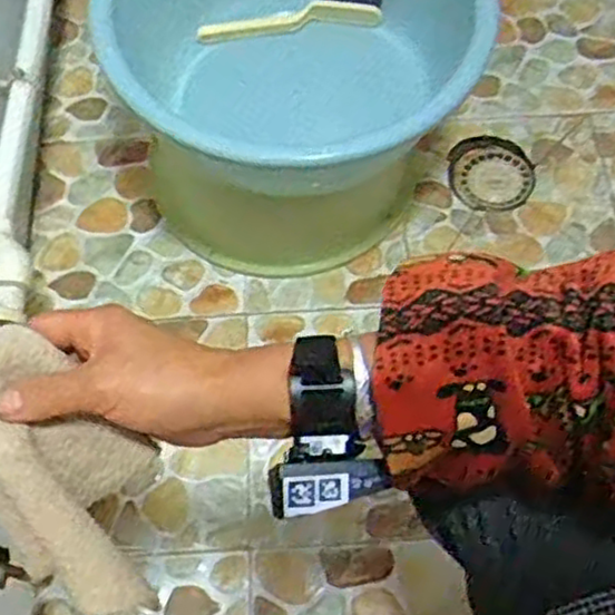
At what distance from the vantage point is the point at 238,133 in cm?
103.1

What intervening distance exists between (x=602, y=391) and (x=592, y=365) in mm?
14

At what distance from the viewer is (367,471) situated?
0.44 metres

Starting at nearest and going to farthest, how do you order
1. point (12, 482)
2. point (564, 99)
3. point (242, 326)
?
1. point (12, 482)
2. point (242, 326)
3. point (564, 99)

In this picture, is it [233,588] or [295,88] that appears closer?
[233,588]

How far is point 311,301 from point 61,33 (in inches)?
22.78

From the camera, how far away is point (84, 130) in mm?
1125

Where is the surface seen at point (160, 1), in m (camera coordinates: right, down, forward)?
(-0.179, -0.373, 0.963)

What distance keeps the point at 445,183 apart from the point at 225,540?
0.56 metres

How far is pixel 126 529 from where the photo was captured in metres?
0.89

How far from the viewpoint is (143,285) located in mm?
1025

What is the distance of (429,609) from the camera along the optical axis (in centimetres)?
85.7

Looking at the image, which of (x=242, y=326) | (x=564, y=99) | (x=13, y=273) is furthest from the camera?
(x=564, y=99)

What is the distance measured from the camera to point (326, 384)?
423 mm

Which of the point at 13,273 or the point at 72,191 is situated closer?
the point at 13,273

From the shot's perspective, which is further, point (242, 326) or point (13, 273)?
point (242, 326)

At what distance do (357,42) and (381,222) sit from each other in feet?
0.76

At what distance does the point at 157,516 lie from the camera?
35.52 inches

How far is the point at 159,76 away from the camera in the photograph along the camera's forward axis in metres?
0.98

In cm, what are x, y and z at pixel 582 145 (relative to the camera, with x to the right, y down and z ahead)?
(39.7, -23.4, 113.0)

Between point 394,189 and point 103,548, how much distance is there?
744 mm

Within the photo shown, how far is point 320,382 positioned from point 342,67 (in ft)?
2.24

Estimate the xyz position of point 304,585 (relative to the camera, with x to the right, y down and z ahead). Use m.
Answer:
(-0.003, 0.309, 0.875)
